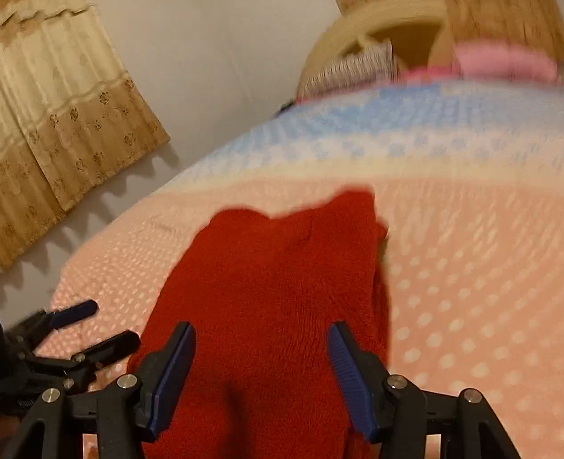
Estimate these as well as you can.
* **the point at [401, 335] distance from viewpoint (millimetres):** 165
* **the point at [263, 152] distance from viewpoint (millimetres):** 710
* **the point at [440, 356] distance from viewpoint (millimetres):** 139
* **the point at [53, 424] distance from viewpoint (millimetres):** 39
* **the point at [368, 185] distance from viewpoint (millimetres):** 366
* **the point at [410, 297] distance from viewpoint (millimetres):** 188
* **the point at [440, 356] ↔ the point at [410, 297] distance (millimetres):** 56
